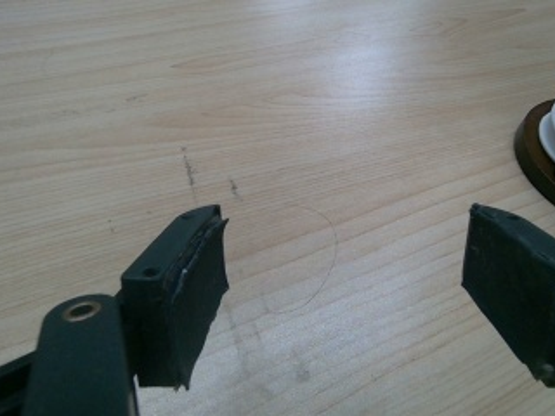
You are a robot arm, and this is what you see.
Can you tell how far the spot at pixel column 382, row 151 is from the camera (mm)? Depth: 226 millimeters.
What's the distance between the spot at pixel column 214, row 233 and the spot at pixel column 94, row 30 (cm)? It comes to 27.9 centimeters.
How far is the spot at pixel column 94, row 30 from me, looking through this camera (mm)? Maybe 297 millimeters.
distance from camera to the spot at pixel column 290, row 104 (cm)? Its depth is about 25.0 centimeters.
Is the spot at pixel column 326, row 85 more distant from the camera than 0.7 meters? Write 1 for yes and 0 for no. 0
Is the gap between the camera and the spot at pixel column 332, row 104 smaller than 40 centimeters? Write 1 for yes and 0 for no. 1
